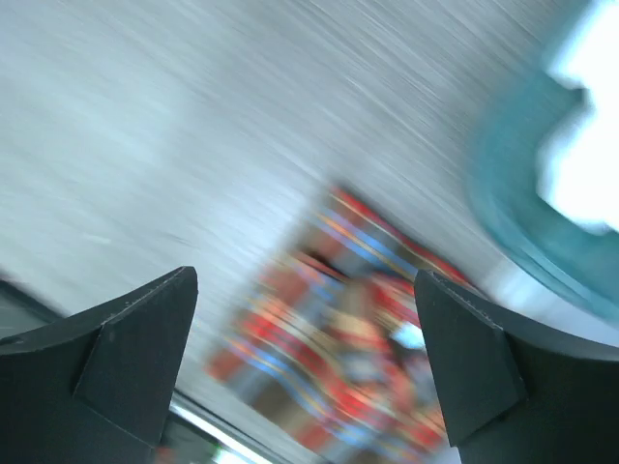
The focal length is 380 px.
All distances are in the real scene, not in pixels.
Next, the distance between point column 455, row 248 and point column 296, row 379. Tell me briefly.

About 8.8 inches.

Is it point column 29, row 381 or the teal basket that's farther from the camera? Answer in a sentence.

That would be the teal basket.

